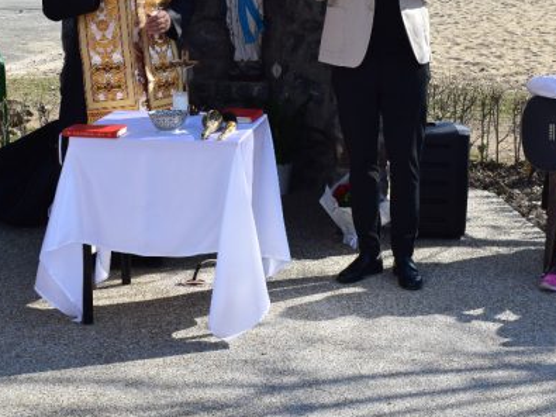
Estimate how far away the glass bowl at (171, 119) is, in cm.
543.0
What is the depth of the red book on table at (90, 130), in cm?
538.3
